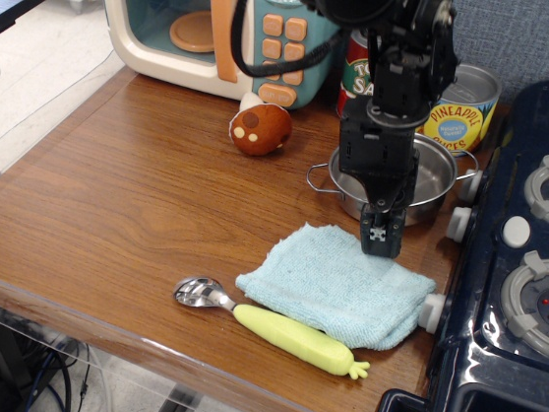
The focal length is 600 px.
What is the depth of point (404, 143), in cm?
38.8
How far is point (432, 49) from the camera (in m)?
0.336
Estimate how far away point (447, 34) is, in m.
0.342
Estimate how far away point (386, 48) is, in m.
0.382
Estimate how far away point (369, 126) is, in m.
0.388
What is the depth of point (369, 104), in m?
0.393
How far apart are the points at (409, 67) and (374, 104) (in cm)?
3.5
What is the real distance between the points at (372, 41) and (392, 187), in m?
0.096
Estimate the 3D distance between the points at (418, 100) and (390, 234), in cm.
9.3
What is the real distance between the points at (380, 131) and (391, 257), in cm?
9.8
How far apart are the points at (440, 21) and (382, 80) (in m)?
0.052
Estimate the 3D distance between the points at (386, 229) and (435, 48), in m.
0.120
